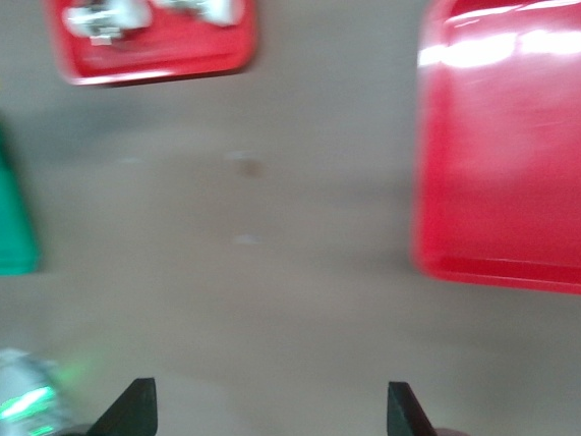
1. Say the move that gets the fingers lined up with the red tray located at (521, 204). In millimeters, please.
274 millimetres right and 74 millimetres up in the end effector's frame.
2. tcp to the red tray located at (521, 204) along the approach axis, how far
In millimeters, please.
The red tray located at (521, 204) is 308 millimetres ahead.
